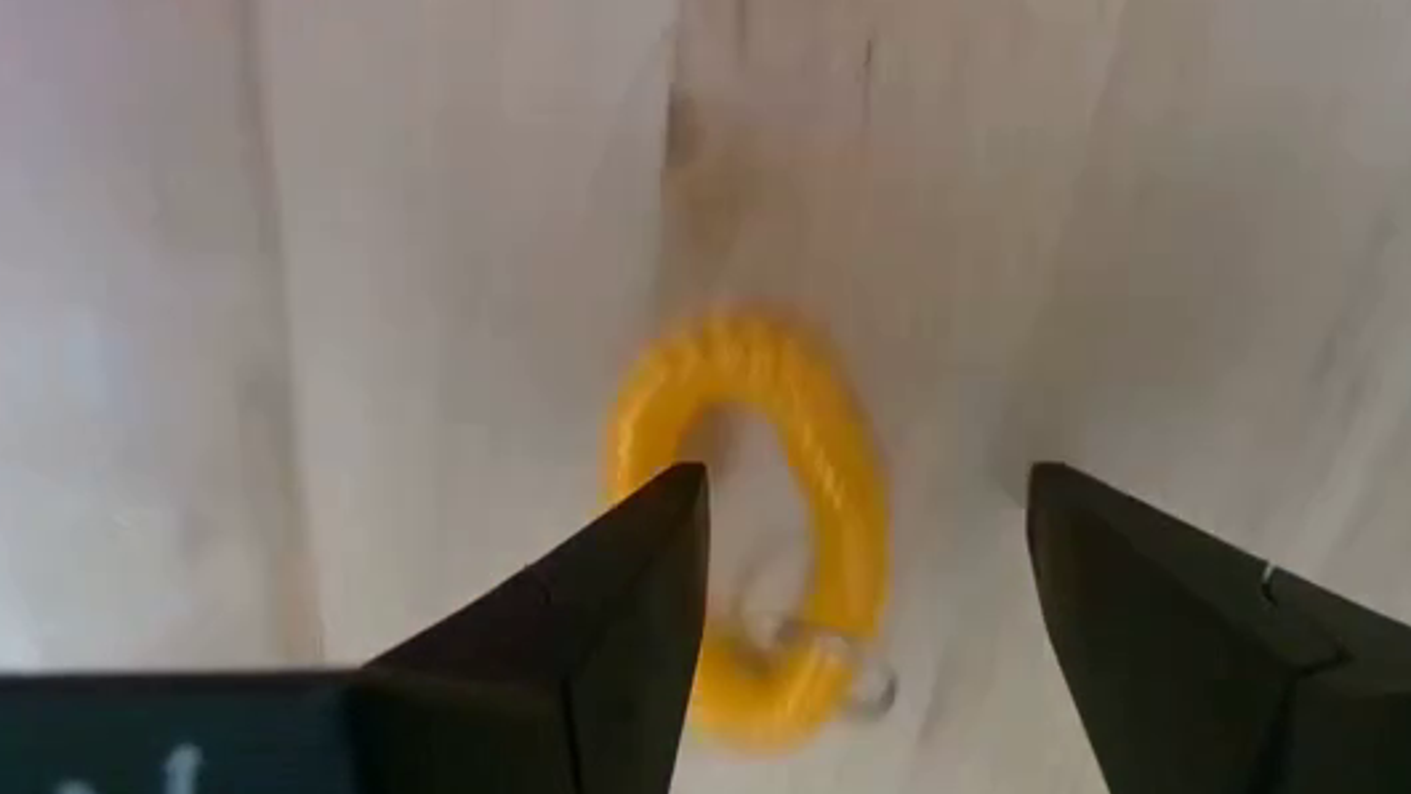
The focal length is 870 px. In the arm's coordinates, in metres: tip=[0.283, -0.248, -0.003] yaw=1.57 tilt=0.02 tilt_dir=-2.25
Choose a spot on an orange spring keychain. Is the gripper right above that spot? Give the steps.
Orange spring keychain: at (738, 361)
Going straight down, the gripper lands at: (874, 499)
Error right in the picture ~ -0.017 m
Error up in the picture ~ 0.019 m
Picture right, in the arm's axes = (cos(yaw), sin(yaw)) = (cos(1.57), sin(1.57)) = (0.001, 1.000)
Picture up, in the arm's axes = (-sin(yaw), cos(yaw)) = (-1.000, 0.001)
Move = error right * picture right + error up * picture up = -0.017 * (0.001, 1.000) + 0.019 * (-1.000, 0.001) = (-0.019, -0.017) m
Goal = tip + move = (0.283, -0.248) + (-0.019, -0.017) = (0.264, -0.265) m
Distance to move = sqrt((-0.019)**2 + (-0.017)**2) = 0.025 m
Lined up (within 0.02 m)? 0.025 >= 0.02, so no
